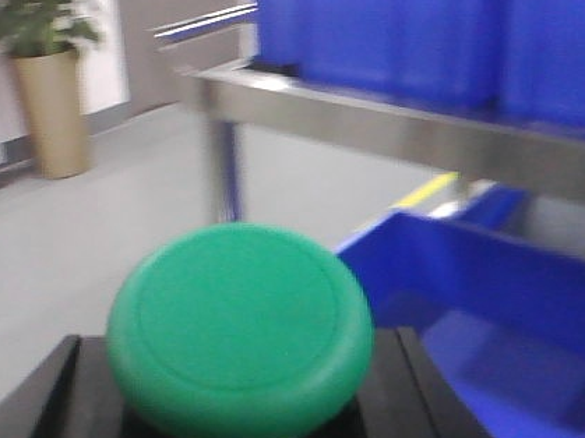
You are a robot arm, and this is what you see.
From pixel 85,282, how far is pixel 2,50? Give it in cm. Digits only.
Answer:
123.5
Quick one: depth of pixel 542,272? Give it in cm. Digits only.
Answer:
113.1
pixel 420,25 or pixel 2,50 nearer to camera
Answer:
pixel 420,25
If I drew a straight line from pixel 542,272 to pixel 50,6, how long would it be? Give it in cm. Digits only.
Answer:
223.4
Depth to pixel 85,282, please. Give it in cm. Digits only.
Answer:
219.3
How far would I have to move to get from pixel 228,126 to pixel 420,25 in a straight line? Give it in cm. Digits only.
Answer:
31.9
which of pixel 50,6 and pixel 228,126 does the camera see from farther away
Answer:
pixel 50,6
